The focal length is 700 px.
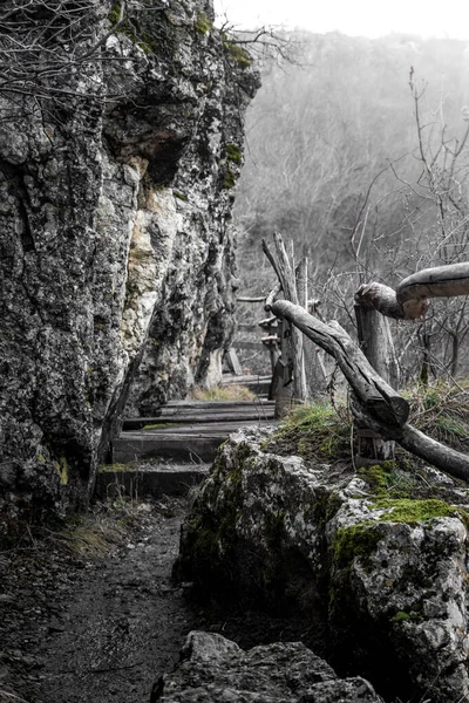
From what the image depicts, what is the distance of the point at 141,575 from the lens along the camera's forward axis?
15.1 ft

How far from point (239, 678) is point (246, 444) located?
185 cm

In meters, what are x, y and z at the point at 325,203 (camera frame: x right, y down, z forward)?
(3.69, -6.02, 28.36)

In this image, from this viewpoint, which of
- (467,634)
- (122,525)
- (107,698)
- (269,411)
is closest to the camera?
(467,634)

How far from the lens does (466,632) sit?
2.38 meters

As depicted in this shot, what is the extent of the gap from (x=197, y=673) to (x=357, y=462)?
1390 millimetres

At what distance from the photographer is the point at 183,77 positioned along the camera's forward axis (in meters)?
6.00

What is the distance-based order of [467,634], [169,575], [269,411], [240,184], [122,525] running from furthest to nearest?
[240,184]
[269,411]
[122,525]
[169,575]
[467,634]

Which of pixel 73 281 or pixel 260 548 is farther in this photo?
pixel 73 281

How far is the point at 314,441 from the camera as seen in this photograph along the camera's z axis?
12.9 feet

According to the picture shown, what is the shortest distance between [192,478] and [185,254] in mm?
3357

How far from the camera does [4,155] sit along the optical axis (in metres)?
4.54

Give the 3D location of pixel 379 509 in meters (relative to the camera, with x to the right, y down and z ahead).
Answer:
(0.59, 0.64, 2.86)

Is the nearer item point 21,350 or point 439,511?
point 439,511

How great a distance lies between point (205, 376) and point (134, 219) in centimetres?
584

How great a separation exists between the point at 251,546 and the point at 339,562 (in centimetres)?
94

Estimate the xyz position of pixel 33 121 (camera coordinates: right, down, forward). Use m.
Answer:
(-1.34, -1.53, 4.64)

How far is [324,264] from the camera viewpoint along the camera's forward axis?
26.6 m

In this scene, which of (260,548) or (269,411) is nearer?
(260,548)

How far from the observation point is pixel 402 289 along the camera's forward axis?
2975 mm

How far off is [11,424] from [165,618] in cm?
171

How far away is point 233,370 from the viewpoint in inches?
617

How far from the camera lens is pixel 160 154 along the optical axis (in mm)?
6520
